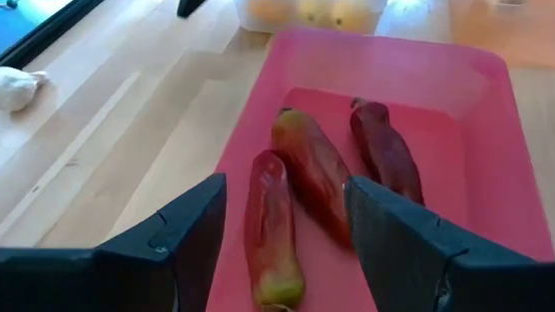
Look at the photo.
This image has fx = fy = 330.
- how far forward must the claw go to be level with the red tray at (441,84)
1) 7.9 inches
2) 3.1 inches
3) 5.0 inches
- 1)
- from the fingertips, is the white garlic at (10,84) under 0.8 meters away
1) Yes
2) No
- 1)
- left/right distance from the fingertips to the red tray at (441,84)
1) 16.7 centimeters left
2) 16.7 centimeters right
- 2)
